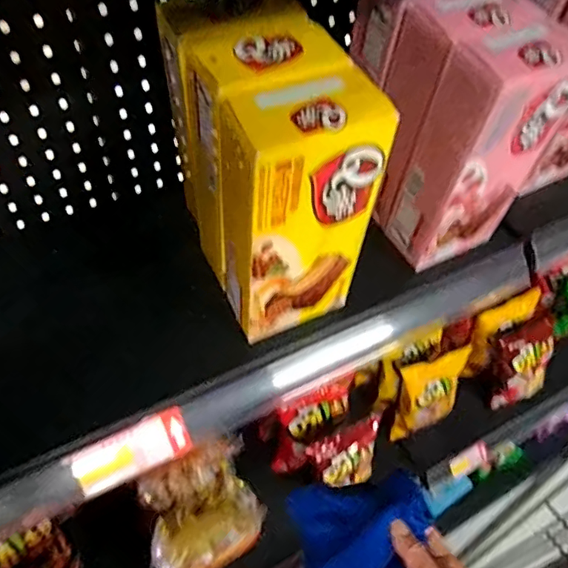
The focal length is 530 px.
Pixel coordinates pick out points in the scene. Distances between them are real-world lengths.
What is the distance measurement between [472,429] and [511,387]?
12.6 cm

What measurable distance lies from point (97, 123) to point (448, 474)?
0.913 metres

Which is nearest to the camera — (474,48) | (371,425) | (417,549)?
(474,48)

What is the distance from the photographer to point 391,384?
105.5cm

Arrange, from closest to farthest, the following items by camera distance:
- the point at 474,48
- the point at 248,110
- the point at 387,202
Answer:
the point at 248,110, the point at 474,48, the point at 387,202

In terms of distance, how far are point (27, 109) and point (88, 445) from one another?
0.966 ft

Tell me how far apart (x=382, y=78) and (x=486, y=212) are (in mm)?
168

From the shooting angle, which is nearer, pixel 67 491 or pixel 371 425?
pixel 67 491

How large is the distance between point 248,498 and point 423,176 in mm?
582

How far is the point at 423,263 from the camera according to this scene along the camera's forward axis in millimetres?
563

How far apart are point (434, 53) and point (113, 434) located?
0.409m

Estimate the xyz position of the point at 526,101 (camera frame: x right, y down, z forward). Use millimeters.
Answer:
(187, -141, 411)

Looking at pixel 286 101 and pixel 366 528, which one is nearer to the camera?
pixel 286 101

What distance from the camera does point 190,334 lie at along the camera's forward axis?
28.23 inches

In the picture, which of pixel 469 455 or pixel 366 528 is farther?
pixel 469 455

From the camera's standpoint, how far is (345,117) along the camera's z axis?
0.339 metres

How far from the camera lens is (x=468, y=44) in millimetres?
410

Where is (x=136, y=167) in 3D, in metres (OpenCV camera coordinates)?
(-0.160, -0.127, 0.575)

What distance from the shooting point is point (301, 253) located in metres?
0.420

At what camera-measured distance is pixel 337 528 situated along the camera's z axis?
1.609 feet

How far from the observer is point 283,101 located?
34.8cm

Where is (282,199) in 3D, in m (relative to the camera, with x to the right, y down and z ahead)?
(-0.001, -0.057, 0.360)

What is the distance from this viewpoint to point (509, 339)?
1022 millimetres
